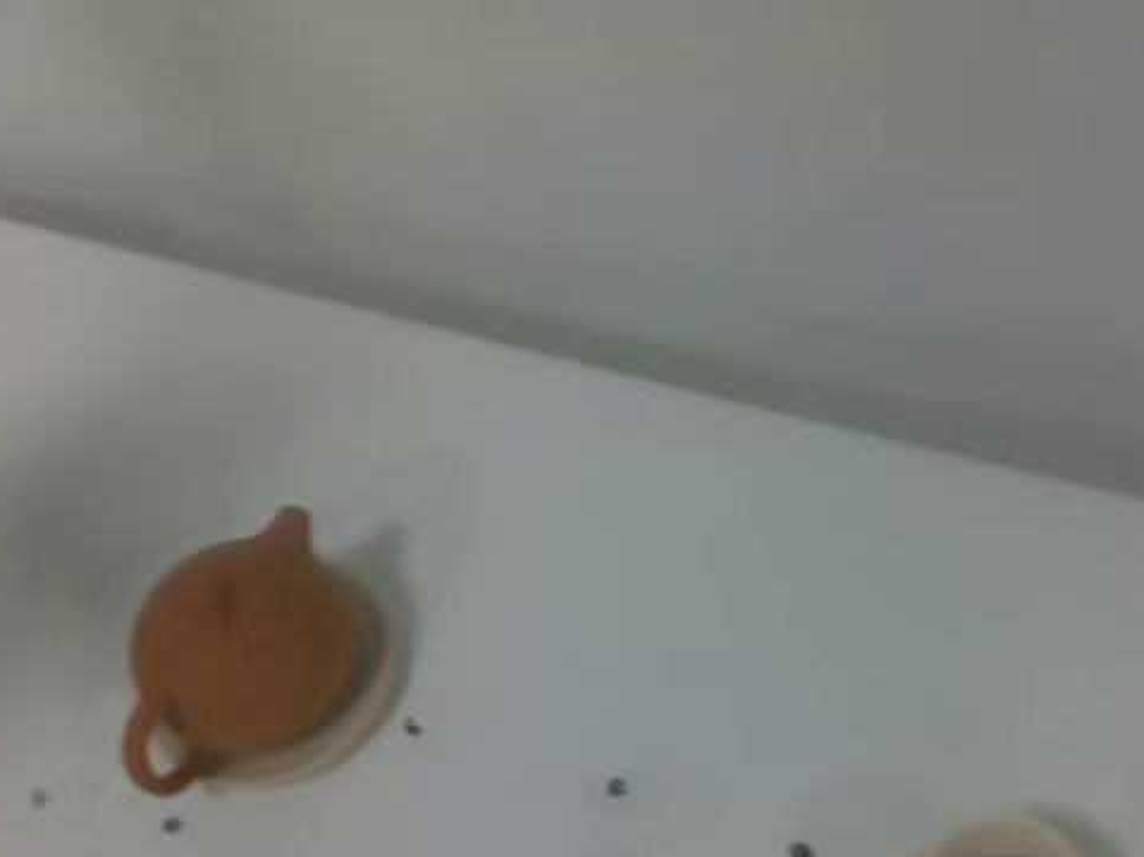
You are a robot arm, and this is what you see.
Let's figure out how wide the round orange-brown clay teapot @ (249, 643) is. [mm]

About 89mm

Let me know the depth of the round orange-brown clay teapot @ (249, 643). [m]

About 0.57m

